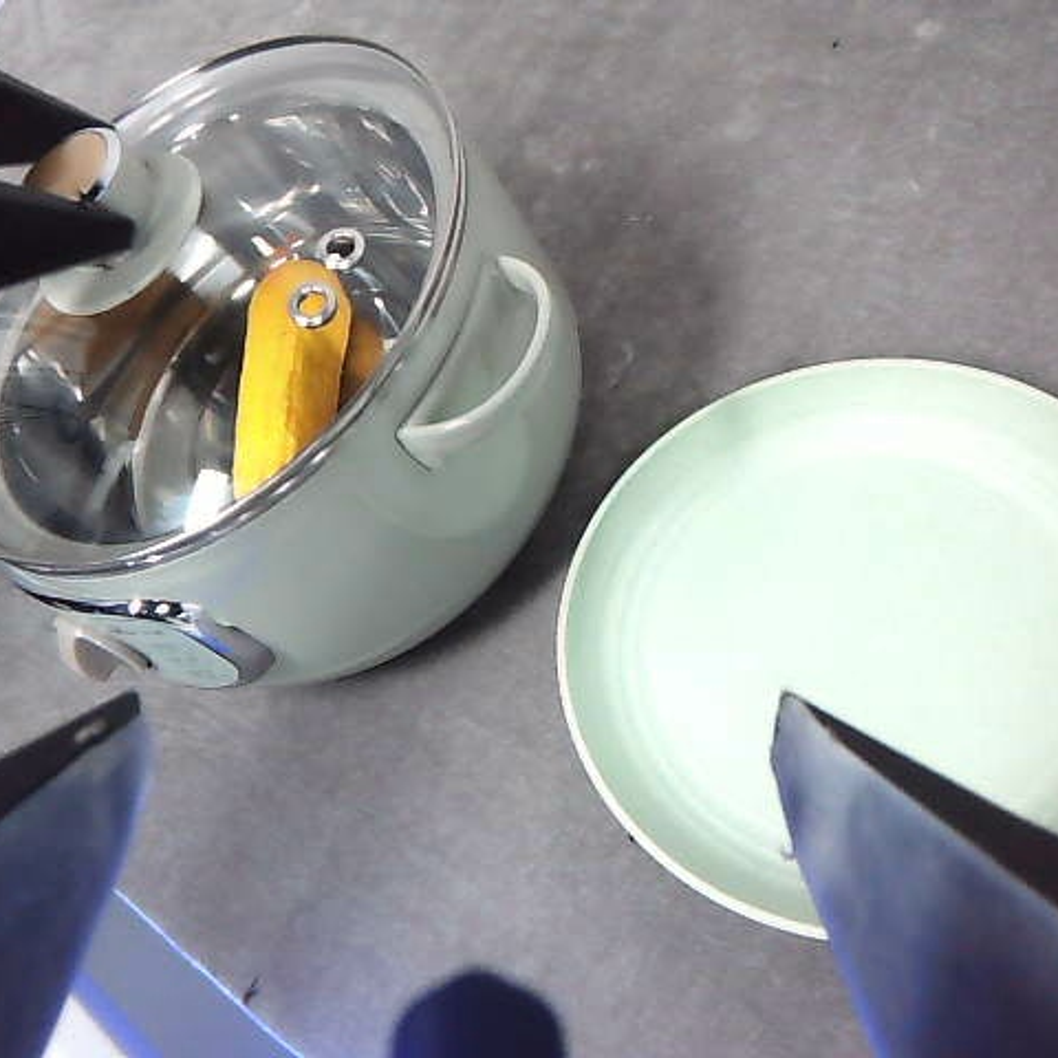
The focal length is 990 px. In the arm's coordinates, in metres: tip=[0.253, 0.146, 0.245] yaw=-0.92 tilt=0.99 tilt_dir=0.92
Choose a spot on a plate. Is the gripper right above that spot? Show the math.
Plate: pixel (898, 541)
Spot straight below the gripper: (735, 981)
Gap right in the picture ≈ 0.079 m
Gap up in the picture ≈ 0.136 m
Picture right, in the arm's axes = (cos(yaw), sin(yaw)) = (cos(-0.92), sin(-0.92)) = (0.606, -0.796)
Picture up, in the arm's axes = (-sin(yaw), cos(yaw)) = (0.796, 0.606)
Move = gap right × picture right + gap up × picture up = 0.079 × (0.606, -0.796) + 0.136 × (0.796, 0.606) = (0.156, 0.020) m
Goal = tip + move = (0.253, 0.146) + (0.156, 0.020) = (0.409, 0.166) m
Length of the move = √(0.156² + 0.020²) = 0.157 m
Lined up (within 0.02 m)? 0.157 ≥ 0.02, so no
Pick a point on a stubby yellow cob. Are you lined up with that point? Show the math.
Stubby yellow cob: pixel (292, 375)
Spot straight below the gripper: (735, 981)
Gap right in the picture ≈ -0.132 m
Gap up in the picture ≈ 0.220 m
Picture right, in the arm's axes = (cos(yaw), sin(yaw)) = (cos(-0.92), sin(-0.92)) = (0.606, -0.796)
Picture up, in the arm's axes = (-sin(yaw), cos(yaw)) = (0.796, 0.606)
Move = gap right × picture right + gap up × picture up = -0.132 × (0.606, -0.796) + 0.220 × (0.796, 0.606) = (0.095, 0.238) m
Goal = tip + move = (0.253, 0.146) + (0.095, 0.238) = (0.348, 0.384) m
Length of the move = √(0.095² + 0.238²) = 0.256 m
Lined up (within 0.02 m)? 0.256 ≥ 0.02, so no
